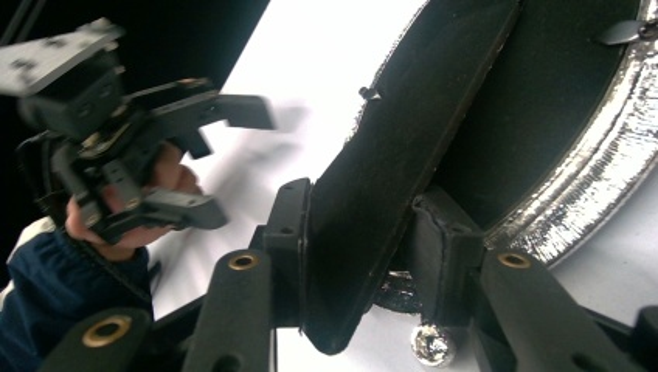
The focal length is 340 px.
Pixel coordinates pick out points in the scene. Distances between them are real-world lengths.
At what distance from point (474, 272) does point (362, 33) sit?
8.15 inches

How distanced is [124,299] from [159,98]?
0.633ft

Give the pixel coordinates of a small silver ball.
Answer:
[429, 341]

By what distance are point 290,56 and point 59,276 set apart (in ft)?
0.920

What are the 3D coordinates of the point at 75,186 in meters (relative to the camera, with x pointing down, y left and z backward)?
(0.001, 0.154, -0.204)

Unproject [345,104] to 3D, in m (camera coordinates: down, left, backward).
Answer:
(-0.050, -0.010, -0.209)

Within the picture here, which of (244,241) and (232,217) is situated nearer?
(244,241)

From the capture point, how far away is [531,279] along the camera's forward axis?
0.059m

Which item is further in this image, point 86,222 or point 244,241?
point 244,241

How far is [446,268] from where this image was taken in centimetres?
6.8

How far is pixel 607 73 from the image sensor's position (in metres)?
0.083

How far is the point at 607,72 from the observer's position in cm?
8.3

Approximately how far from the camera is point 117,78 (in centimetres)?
22.0

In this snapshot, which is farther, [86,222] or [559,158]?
[86,222]

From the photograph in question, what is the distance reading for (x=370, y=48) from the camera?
8.48 inches

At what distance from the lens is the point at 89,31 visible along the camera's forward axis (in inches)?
8.15

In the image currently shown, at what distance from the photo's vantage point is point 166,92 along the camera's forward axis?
9.55 inches

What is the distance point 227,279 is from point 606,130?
0.300 feet
